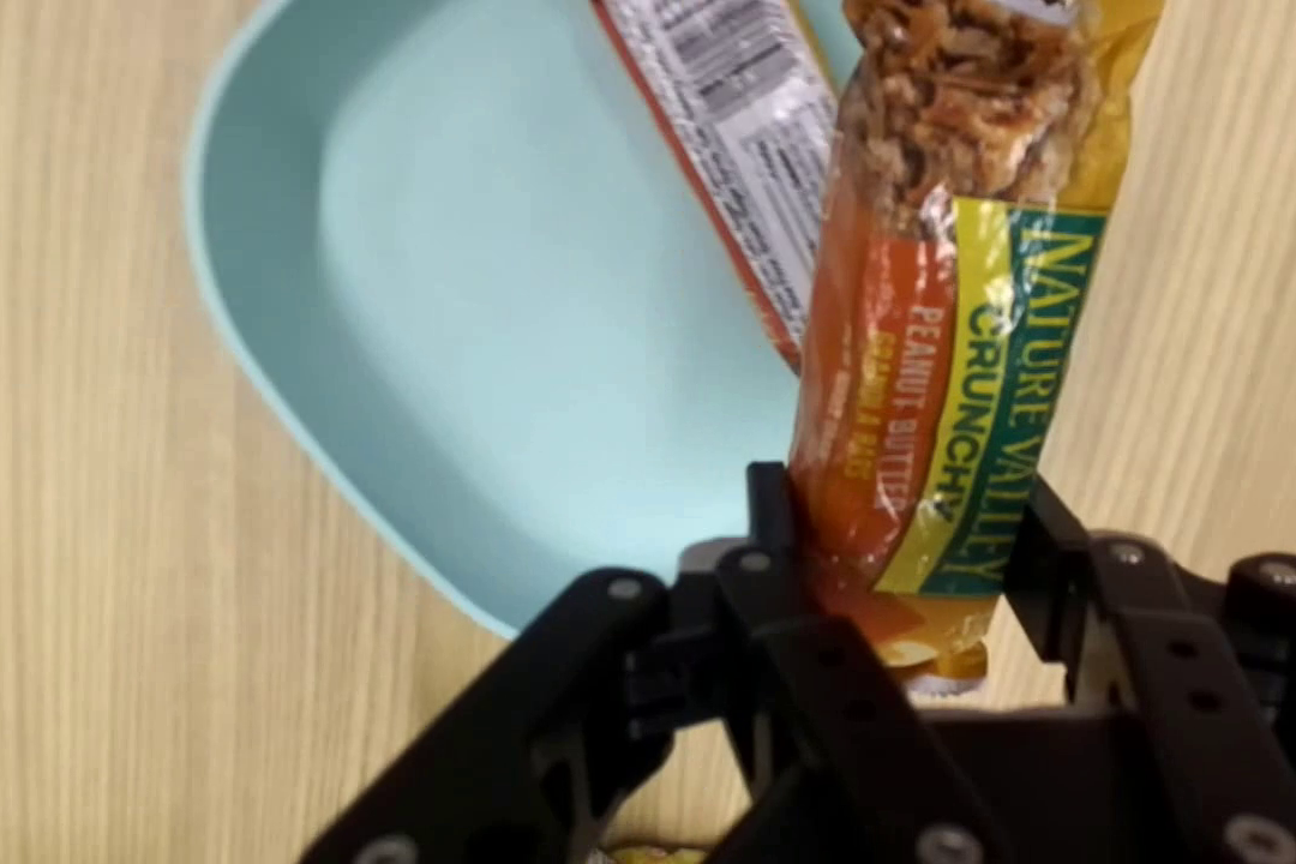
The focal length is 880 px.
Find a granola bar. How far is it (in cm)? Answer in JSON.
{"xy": [957, 325], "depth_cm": 12.3}
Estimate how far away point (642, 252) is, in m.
0.23
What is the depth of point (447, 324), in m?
0.24
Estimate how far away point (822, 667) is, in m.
0.09
